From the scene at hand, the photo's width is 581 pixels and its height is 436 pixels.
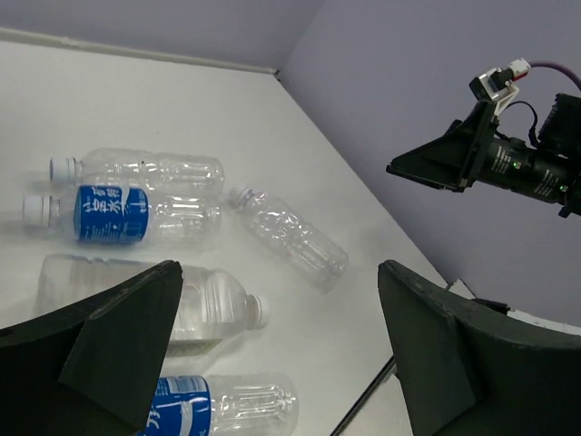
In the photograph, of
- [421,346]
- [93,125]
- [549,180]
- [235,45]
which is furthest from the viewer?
[235,45]

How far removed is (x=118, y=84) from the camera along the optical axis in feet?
1.934

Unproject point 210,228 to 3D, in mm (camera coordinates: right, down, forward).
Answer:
(-106, 7, 456)

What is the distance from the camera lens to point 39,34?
1.851 feet

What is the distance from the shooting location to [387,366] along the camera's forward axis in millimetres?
544

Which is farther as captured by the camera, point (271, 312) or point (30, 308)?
point (271, 312)

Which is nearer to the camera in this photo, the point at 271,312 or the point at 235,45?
the point at 271,312

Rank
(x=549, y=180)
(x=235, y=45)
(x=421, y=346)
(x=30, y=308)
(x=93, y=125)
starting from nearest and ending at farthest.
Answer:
(x=421, y=346) → (x=30, y=308) → (x=549, y=180) → (x=93, y=125) → (x=235, y=45)

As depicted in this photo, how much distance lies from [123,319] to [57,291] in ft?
0.760

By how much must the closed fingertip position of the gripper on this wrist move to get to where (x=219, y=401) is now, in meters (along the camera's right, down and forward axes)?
(-0.060, 0.144, 0.166)

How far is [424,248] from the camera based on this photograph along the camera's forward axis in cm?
87.3

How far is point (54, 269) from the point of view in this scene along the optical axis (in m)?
0.290

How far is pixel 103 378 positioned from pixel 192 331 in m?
0.254

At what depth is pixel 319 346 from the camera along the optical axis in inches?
19.44

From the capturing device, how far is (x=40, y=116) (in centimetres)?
46.4

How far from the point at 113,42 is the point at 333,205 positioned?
526 mm

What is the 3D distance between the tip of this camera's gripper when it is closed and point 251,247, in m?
0.390

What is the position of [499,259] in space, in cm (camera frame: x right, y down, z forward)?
(45.4, 8.0, 77.5)

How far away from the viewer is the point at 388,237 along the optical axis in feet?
2.547

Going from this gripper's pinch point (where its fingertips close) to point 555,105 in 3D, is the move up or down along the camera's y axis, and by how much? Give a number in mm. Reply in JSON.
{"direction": "up", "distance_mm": 148}

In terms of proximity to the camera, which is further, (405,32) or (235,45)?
(235,45)

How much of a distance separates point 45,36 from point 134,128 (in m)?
0.222

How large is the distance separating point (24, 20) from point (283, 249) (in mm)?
537

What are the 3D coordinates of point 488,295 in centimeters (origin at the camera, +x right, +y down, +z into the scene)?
(44.8, 16.6, 80.7)

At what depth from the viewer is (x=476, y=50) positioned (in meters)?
0.711

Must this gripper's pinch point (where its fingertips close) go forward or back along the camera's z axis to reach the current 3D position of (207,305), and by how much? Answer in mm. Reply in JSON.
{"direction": "forward", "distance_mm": 198}

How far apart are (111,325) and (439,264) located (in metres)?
0.870
